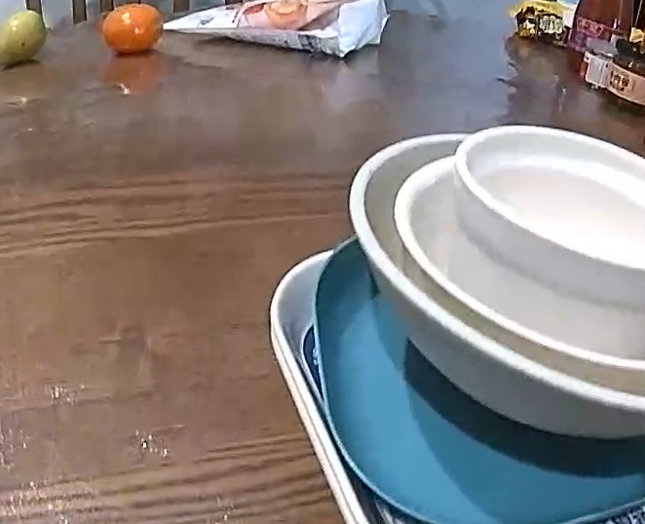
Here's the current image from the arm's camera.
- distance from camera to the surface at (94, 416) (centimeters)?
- Relative to the camera, the surface at (94, 416) sits at a depth of 18.8 cm.
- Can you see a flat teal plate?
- yes
